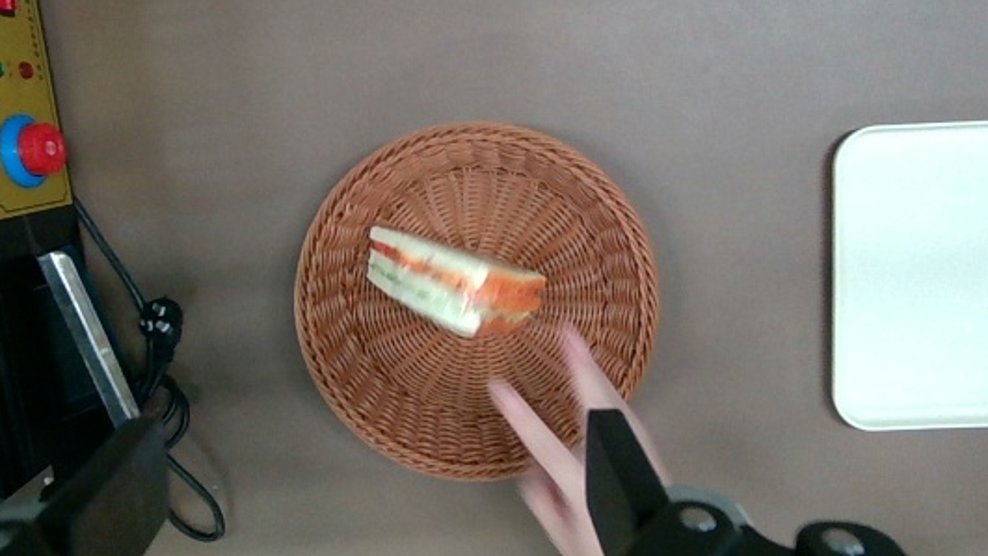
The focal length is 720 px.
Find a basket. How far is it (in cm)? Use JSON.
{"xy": [373, 380], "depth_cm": 61.6}
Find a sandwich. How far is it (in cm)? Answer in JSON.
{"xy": [451, 281], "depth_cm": 54.6}
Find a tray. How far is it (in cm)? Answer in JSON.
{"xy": [949, 278], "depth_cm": 61.3}
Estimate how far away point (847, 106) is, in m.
0.604
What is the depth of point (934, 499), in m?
0.634
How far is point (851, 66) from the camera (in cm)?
60.1
